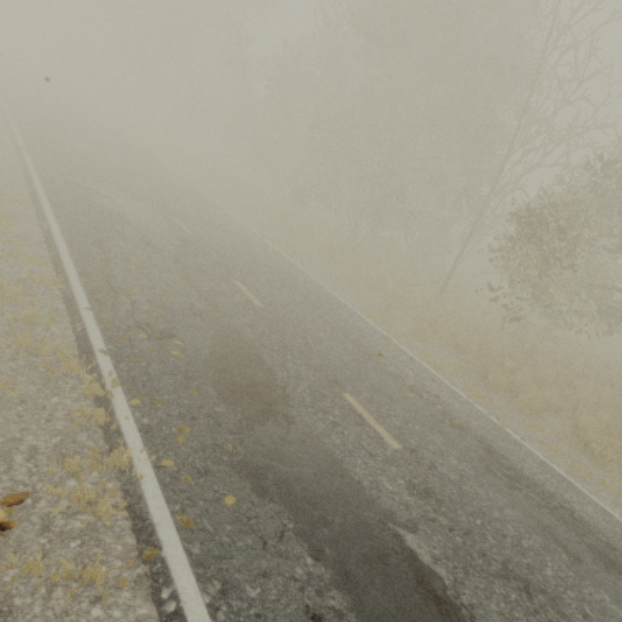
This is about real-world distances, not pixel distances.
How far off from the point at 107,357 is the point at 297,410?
2.70m

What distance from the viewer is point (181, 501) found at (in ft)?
16.6

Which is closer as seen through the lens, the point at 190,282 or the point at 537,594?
the point at 537,594

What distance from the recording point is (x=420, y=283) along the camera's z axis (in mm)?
21779

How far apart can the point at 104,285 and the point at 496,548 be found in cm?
764

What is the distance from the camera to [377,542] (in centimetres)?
534

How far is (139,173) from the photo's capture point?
21.8 m

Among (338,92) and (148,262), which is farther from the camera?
(338,92)

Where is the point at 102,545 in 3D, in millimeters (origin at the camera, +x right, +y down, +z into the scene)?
(-1795, 2031, 4442)

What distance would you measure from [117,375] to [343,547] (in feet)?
12.1

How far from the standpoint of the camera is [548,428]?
1146 centimetres

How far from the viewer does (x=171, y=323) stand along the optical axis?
895 centimetres

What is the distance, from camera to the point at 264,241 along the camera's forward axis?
18774 mm

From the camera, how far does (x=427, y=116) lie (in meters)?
22.2

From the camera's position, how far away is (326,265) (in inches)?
774

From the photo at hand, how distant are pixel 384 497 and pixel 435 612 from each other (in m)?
1.61

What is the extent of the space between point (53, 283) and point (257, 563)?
667cm

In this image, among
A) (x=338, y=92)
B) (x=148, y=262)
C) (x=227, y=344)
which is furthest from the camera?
(x=338, y=92)

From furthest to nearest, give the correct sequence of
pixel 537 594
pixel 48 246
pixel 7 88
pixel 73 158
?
pixel 7 88, pixel 73 158, pixel 48 246, pixel 537 594

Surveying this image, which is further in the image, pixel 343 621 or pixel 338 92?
pixel 338 92

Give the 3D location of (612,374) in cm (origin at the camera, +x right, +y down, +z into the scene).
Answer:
(1091, 232, 1858)
